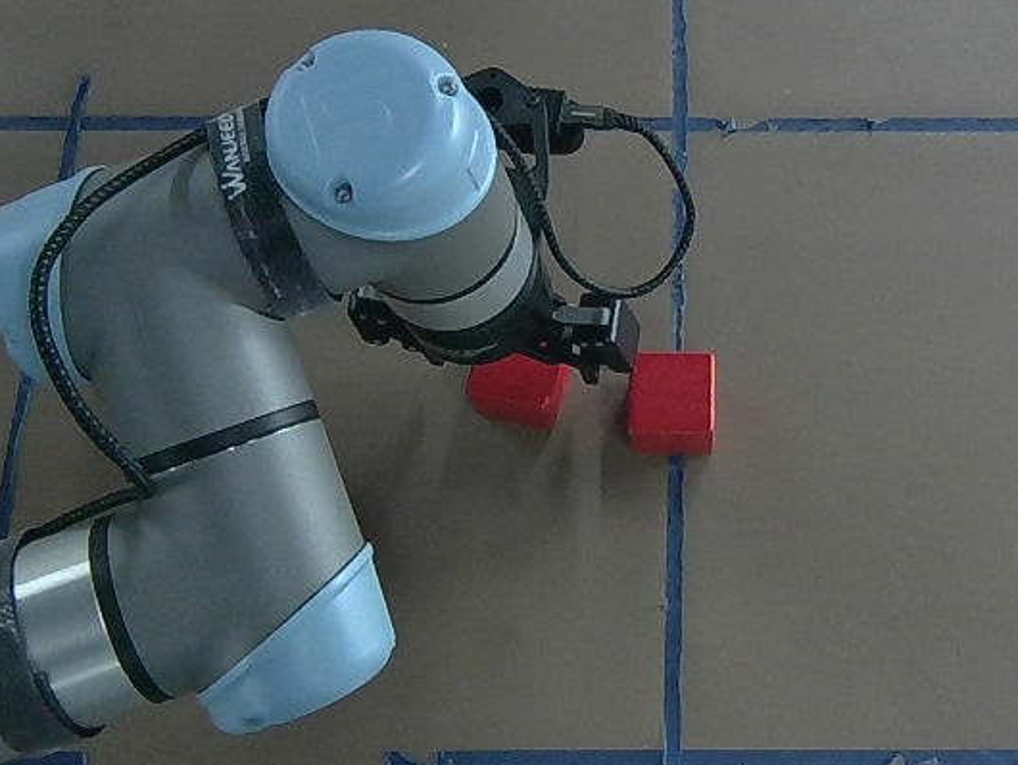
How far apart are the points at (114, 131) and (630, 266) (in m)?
0.36
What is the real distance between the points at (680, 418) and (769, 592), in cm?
11.7
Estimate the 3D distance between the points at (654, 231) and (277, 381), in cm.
38.6
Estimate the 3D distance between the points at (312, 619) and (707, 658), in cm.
32.6
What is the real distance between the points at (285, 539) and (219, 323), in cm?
8.4
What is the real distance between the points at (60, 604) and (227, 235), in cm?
14.5
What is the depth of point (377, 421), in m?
0.83
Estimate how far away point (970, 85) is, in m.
0.91
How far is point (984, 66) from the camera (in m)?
0.92
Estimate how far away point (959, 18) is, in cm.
93.2
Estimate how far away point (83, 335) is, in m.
0.50
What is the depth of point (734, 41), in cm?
92.3
